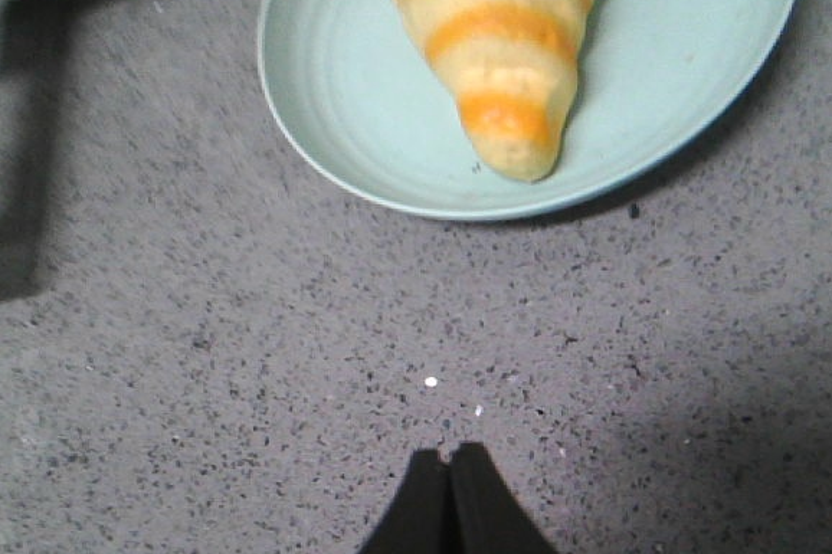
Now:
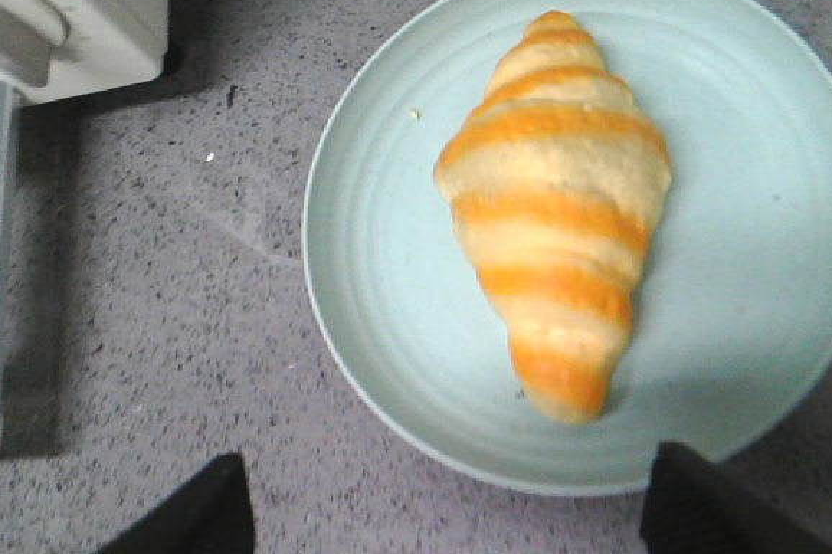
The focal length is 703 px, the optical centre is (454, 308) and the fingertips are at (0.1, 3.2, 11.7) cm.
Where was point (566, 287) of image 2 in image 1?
[502, 20]
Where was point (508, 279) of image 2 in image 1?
[449, 33]
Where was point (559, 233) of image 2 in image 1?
out of view
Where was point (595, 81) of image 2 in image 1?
out of view
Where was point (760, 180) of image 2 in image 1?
out of view
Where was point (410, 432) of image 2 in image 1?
[375, 196]
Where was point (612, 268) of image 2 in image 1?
[548, 4]
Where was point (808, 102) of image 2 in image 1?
out of view
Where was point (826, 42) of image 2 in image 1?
out of view
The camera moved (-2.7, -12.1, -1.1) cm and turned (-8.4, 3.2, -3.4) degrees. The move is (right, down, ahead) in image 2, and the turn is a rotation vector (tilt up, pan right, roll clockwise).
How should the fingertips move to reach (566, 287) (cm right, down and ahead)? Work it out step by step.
Same point in image 1: (502, 20)
Lens distortion: small
Corrected for the turn = (502, 20) rotated by (8.4, -3.2, 3.4) degrees = (486, -105)
Shift in y = -105 - 287 = -392 px
Pixels from centre = -105 - 308 = -413 px
Depth = (focal length × move down - pixels from centre × move ahead) / shift = (703 × (-12.1) - (-413) × (-1.1)) / (-392) = (-8506.3 - 454.3) / (-392) = -8960.6 / (-392) = 22.9 cm
Right of the camera = (x - centre x) × depth / focal length = (566 - 454) × 22.9 / 703 = 3.6 cm
Down from the camera = (y - centre y) × depth / focal length = (287 - 308) × 22.9 / 703 = -0.7 cm
From the fingertips = (right, down, depth) - fingertips = (3.6, -0.7, 22.9) - (0.1, 3.2, 11.7) = (3.5, -3.9, 11.2) cm
Between the fingers? no
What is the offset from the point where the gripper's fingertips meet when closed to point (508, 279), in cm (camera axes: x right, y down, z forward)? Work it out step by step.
Same point in image 1: (449, 33)
Lens distortion: small
Corrected for the turn = (449, 33) rotated by (8.4, -3.2, 3.4) degrees = (429, -95)
Shift in y = -95 - 279 = -374 px
Pixels from centre = -95 - 308 = -403 px
Depth = (focal length × move down - pixels from centre × move ahead) / shift = (703 × (-12.1) - (-403) × (-1.1)) / (-374) = (-8506.3 - 443.3) / (-374) = -8949.6 / (-374) = 23.9 cm
Right of the camera = (x - centre x) × depth / focal length = (508 - 454) × 23.9 / 703 = 1.8 cm
Down from the camera = (y - centre y) × depth / focal length = (279 - 308) × 23.9 / 703 = -1.0 cm
From the fingertips = (right, down, depth) - fingertips = (1.8, -1.0, 23.9) - (0.1, 3.2, 11.7) = (1.7, -4.2, 12.2) cm
Between the fingers? no
